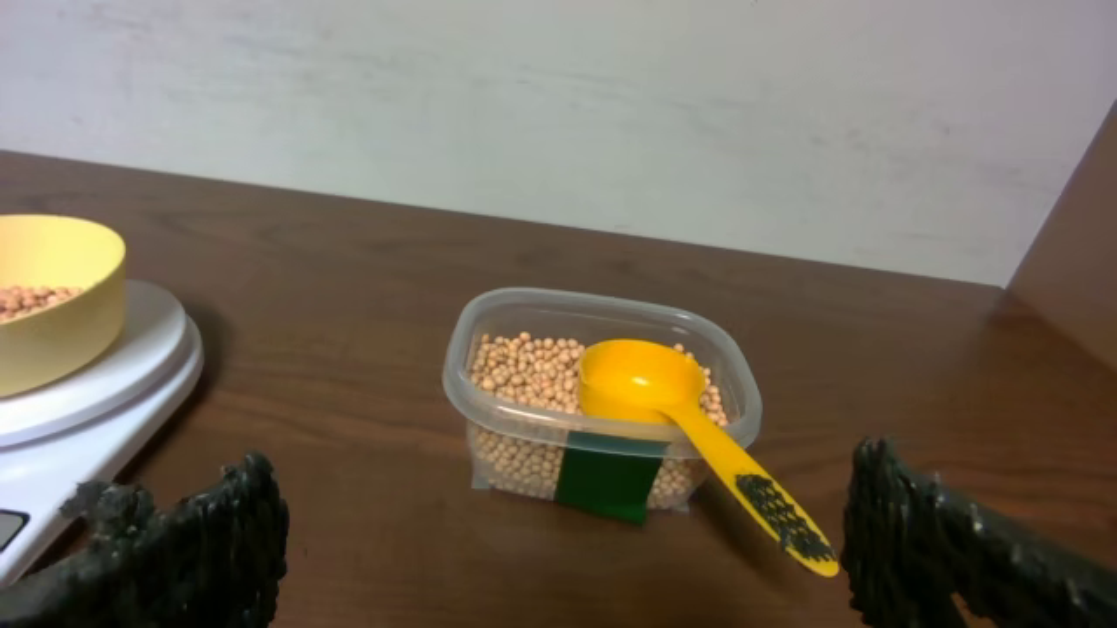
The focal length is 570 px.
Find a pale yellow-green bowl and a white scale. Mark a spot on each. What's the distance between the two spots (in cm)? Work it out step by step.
Pale yellow-green bowl: at (60, 252), depth ≈ 31.4 cm
White scale: at (79, 424), depth ≈ 26.6 cm
Offset across the image ≈ 10.1 cm
Depth offset = 31.4 - 26.6 = 4.8 cm
Distance = √(offset across the image² + depth offset²) = √(10.1² + 4.8²) = 11.2 cm
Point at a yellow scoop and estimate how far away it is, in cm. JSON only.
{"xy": [641, 386], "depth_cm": 28.4}
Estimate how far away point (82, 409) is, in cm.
26.3
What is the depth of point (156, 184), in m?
0.567
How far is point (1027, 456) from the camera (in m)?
0.397
